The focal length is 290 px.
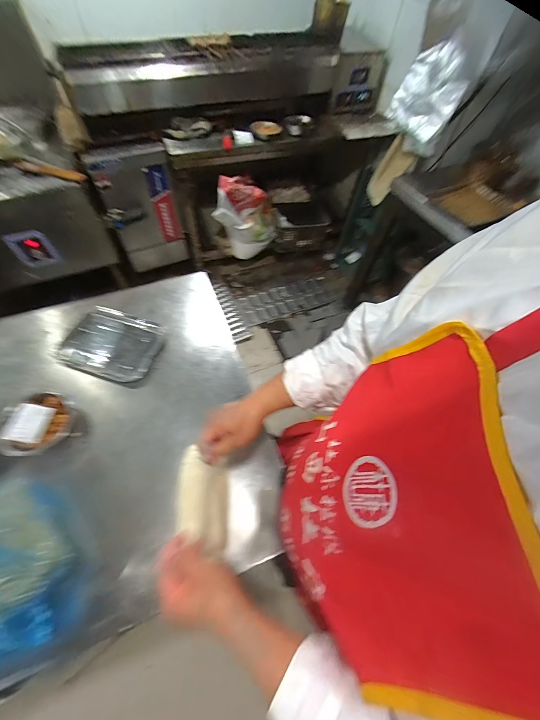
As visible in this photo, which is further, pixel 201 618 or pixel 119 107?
pixel 119 107

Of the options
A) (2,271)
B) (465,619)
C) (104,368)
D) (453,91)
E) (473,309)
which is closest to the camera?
(465,619)

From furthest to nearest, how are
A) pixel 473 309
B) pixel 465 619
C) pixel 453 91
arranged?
pixel 453 91 > pixel 473 309 > pixel 465 619

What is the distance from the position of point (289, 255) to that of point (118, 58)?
122.6 centimetres

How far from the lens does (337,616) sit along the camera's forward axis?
246mm

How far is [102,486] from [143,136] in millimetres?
1593

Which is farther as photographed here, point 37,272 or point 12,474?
point 37,272

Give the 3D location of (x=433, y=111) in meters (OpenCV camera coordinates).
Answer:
(0.653, -0.991, 1.157)

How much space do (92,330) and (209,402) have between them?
0.41m

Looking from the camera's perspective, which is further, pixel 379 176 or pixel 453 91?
pixel 379 176

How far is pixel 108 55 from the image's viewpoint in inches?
45.70

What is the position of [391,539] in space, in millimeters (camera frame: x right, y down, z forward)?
(95, 141, 228)

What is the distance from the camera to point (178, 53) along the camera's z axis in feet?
4.12

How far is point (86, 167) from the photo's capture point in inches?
52.54

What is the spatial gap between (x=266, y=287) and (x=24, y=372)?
151.3 cm

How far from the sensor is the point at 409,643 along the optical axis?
0.599ft

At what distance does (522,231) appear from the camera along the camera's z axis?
0.692ft

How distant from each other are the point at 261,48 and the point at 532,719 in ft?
5.97

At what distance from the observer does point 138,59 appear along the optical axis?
123.7 centimetres

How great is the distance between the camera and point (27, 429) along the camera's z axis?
24.20 inches

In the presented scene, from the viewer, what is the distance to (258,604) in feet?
3.55

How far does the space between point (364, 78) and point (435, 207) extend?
0.76 metres

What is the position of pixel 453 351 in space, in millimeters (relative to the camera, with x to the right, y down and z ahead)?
(144, -7, 228)
